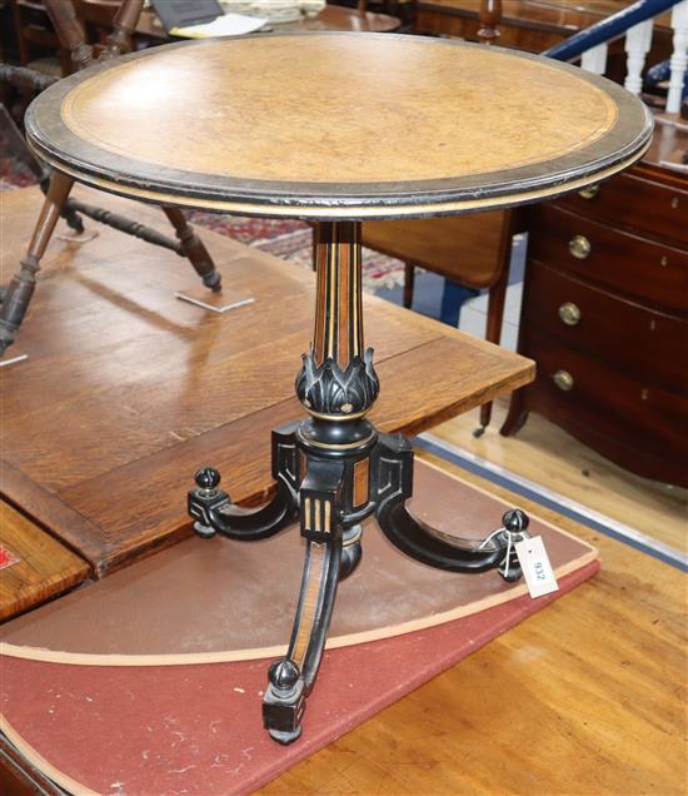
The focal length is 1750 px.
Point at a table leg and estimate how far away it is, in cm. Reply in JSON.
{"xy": [339, 481], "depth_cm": 189.6}
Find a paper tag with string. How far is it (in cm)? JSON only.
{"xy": [536, 566], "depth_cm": 207.1}
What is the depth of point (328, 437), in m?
1.897
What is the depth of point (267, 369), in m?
2.359
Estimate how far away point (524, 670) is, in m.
2.008
